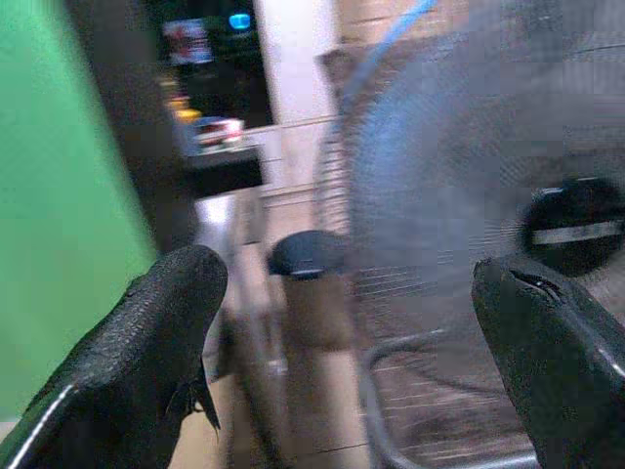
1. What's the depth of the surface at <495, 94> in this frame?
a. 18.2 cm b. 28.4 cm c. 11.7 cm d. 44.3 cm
b
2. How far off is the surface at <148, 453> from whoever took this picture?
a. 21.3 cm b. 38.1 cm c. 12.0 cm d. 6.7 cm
d
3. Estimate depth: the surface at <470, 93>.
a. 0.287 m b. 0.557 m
a
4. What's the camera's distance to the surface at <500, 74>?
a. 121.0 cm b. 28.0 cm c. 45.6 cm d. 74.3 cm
b
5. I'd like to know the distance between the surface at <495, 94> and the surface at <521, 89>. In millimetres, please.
18 mm.
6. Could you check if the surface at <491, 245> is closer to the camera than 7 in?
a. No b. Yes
a
